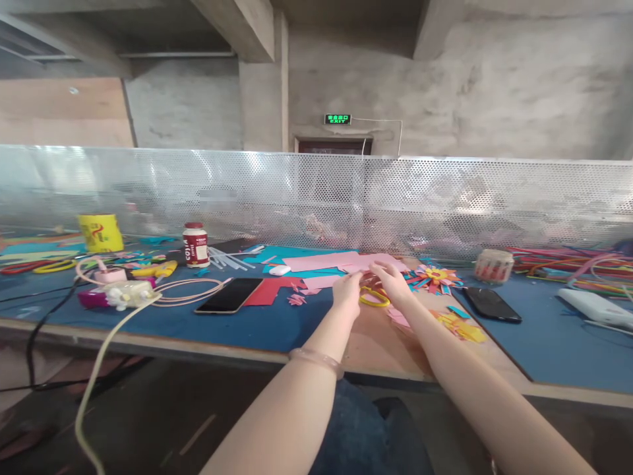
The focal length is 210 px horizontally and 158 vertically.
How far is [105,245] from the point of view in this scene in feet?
2.712

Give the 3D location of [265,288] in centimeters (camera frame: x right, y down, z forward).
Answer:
(-11.8, 15.8, 50.7)

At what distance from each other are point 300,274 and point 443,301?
37.6 cm

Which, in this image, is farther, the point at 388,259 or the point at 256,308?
the point at 388,259

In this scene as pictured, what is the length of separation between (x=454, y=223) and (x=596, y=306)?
451 mm

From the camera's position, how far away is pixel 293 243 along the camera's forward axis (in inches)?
37.02

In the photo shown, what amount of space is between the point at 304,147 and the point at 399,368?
10.101 ft

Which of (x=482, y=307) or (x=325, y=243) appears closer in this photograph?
(x=482, y=307)

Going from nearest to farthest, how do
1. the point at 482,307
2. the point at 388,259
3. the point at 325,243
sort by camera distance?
the point at 482,307 → the point at 388,259 → the point at 325,243

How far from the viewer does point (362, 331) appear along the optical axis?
1.123 ft

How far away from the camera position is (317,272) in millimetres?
616

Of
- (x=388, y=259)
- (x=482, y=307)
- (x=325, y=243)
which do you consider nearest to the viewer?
(x=482, y=307)

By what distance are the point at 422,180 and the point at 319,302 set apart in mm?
652

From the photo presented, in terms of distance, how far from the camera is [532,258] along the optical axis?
63.3 cm

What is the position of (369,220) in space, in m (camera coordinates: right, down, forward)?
(0.213, -0.091, 0.804)

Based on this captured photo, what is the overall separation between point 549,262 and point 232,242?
1207 mm

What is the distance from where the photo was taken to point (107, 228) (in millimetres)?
813

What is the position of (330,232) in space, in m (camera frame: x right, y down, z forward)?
(0.064, -0.030, 0.875)

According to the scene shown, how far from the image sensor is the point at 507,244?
722mm

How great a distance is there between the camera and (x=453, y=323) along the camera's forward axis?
35.8 centimetres

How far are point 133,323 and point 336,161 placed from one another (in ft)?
2.568

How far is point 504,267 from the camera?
0.523 metres
